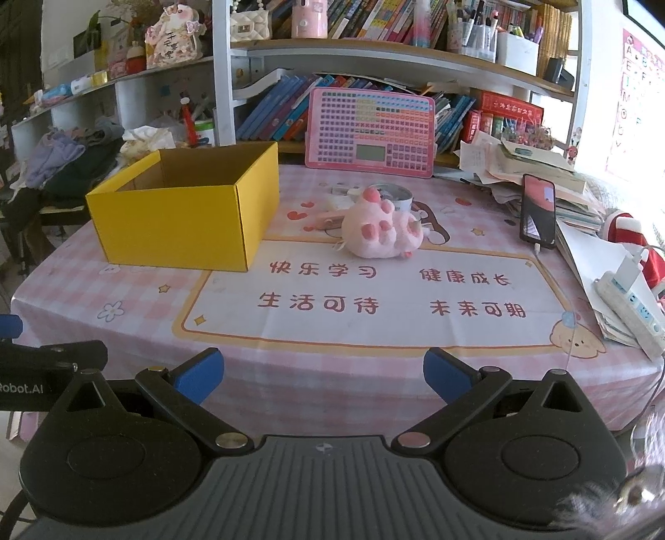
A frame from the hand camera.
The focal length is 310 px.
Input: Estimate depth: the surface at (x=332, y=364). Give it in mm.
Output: Depth: 288 millimetres.
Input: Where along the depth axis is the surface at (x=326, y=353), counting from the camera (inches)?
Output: That's 11.8 inches.
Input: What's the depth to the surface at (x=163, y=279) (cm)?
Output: The surface at (x=163, y=279) sits about 38.1 centimetres away.
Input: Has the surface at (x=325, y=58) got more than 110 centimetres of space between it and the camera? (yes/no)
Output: No
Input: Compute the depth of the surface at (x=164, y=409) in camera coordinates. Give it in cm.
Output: Approximately 6.3 centimetres.
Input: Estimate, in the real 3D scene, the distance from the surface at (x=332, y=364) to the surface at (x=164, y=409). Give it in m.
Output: My estimate is 0.236 metres.
